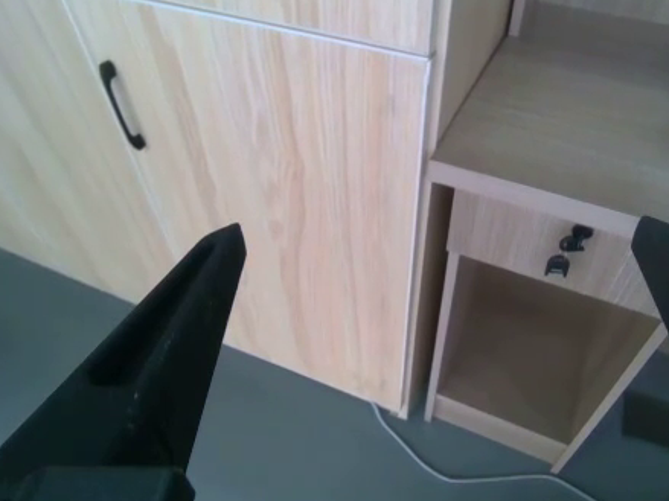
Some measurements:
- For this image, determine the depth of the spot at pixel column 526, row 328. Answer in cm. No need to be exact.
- 97 cm
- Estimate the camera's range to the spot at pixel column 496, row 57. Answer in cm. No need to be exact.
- 64 cm
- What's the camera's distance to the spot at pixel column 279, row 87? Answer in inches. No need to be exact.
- 21 in
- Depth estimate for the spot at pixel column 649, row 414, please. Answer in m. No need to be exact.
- 0.94 m
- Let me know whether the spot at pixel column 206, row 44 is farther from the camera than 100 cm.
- no
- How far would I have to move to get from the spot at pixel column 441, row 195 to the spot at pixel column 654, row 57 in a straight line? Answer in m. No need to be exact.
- 0.36 m
